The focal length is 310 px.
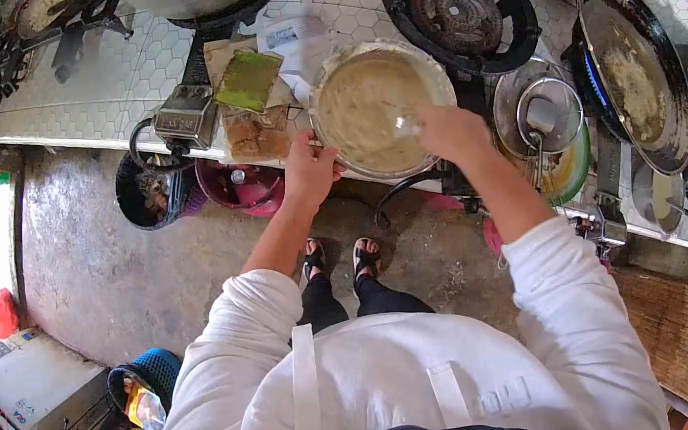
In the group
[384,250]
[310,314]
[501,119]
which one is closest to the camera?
[501,119]

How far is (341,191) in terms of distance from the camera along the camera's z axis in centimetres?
126.7

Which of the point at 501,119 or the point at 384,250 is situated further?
the point at 384,250

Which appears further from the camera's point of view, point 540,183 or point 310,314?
point 310,314

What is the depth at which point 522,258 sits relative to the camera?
0.318 m

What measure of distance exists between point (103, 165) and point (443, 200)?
1609 millimetres

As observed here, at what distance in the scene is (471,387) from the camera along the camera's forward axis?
208 mm

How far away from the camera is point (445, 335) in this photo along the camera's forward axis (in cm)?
26.1

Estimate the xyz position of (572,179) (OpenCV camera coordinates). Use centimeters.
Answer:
(51.4, -8.1, 55.7)

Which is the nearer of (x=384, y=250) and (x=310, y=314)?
(x=310, y=314)

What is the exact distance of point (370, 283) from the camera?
3.891 feet

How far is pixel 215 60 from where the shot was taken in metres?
0.492

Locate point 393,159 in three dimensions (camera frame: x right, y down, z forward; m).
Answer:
(0.081, -0.092, 0.503)

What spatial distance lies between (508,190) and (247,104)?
435 millimetres

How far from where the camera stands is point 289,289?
0.367 meters

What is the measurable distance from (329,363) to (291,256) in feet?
0.538

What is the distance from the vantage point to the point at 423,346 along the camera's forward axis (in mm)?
254

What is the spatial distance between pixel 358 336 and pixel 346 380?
0.188 feet

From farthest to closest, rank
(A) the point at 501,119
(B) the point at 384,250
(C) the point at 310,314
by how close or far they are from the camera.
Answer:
1. (B) the point at 384,250
2. (C) the point at 310,314
3. (A) the point at 501,119

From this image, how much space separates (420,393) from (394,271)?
1.050 metres

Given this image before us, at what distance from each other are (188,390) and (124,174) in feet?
3.368

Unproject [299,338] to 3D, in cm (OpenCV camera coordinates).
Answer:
(-4.3, 11.7, 27.6)

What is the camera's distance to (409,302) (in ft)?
3.965
